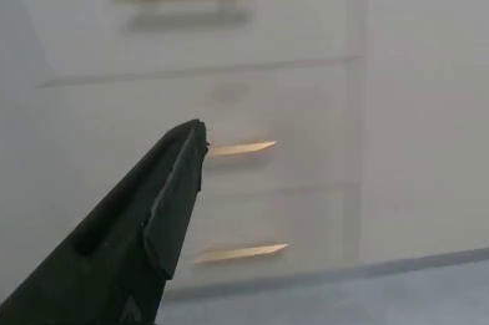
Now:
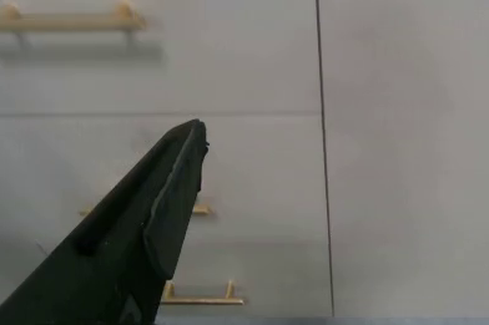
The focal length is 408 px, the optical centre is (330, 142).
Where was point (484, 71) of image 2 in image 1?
[469, 28]
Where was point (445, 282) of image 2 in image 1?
[446, 226]
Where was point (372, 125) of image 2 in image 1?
[399, 73]
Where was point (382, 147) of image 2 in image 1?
[404, 92]
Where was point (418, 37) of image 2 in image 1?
[431, 5]
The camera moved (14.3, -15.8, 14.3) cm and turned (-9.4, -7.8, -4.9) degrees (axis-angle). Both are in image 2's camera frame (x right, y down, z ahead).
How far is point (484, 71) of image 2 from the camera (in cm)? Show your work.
Match in image 1: (469, 28)
Lens distortion: small
Corrected for the turn = (469, 28) rotated by (9.4, 7.8, 4.9) degrees = (560, -42)
Shift in y = -42 - 71 = -113 px
Pixels from centre = -42 - 142 = -184 px
Depth = (focal length × move down - pixels from centre × move ahead) / shift = (408 × (-15.8) - (-184) × 14.3) / (-113) = (-6446.4 - (-2631.2)) / (-113) = -3815.2 / (-113) = 33.8 cm
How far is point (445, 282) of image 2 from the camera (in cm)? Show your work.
Match in image 1: (446, 226)
Lens distortion: small
Corrected for the turn = (446, 226) rotated by (9.4, 7.8, 4.9) degrees = (500, 172)
Shift in y = 172 - 282 = -110 px
Pixels from centre = 172 - 142 = 30 px
Depth = (focal length × move down - pixels from centre × move ahead) / shift = (408 × (-15.8) - 30 × 14.3) / (-110) = (-6446.4 - 429) / (-110) = -6875.4 / (-110) = 62.5 cm
